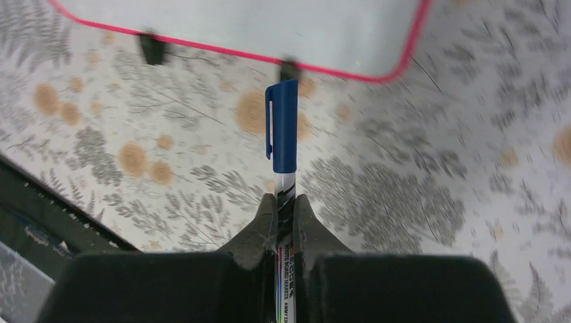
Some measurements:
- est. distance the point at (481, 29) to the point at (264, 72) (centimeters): 18.9
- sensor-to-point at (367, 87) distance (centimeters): 26.4
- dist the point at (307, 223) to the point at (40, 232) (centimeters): 49.5
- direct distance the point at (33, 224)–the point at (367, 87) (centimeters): 50.0
